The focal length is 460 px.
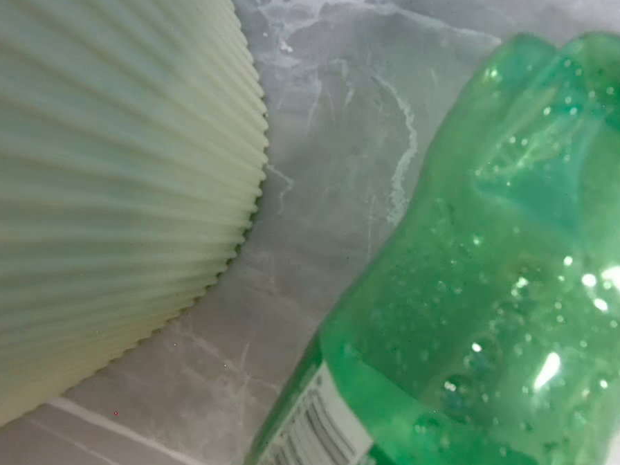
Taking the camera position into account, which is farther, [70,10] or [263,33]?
[263,33]

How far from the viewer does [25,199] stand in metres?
0.069

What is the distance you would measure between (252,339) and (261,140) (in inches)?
2.11

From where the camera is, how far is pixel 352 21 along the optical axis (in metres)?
0.138

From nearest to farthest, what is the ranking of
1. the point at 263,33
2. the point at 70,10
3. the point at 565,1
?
the point at 70,10 → the point at 565,1 → the point at 263,33

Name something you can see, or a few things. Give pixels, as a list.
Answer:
- green bottle [531, 288]

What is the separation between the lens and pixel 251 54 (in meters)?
0.146

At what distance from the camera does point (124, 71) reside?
0.083m

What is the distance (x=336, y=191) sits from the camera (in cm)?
13.6

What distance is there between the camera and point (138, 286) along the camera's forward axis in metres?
0.106

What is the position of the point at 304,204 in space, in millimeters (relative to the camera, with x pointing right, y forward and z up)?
(-1, 139, 7)

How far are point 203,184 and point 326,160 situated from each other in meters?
0.040

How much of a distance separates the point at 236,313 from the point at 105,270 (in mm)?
55

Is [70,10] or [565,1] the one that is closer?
[70,10]

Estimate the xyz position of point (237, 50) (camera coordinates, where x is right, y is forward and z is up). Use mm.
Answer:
(-18, 132, 45)

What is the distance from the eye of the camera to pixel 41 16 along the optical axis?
0.068 m

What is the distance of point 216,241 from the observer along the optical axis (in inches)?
5.02

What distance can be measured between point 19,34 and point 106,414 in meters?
0.117
